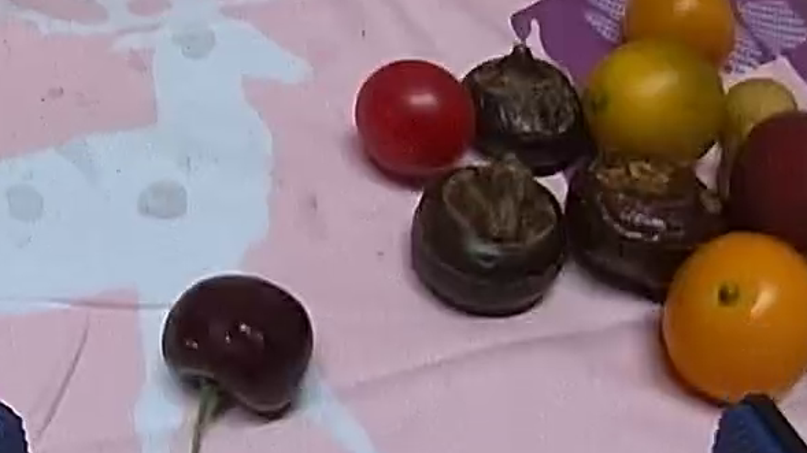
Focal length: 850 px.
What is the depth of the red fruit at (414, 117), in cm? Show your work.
Physical size ≈ 3.0 cm
Edge pixels: (361, 144), (468, 91)
Size in the image = √((468 − 361)² + (144 − 91)²) = 119 px
Distance = focal length × physical size / size in the image = 850 × 3.0 / 119 = 21.4 cm
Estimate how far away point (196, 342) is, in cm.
15.5
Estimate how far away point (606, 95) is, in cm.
21.5
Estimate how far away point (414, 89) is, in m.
0.210
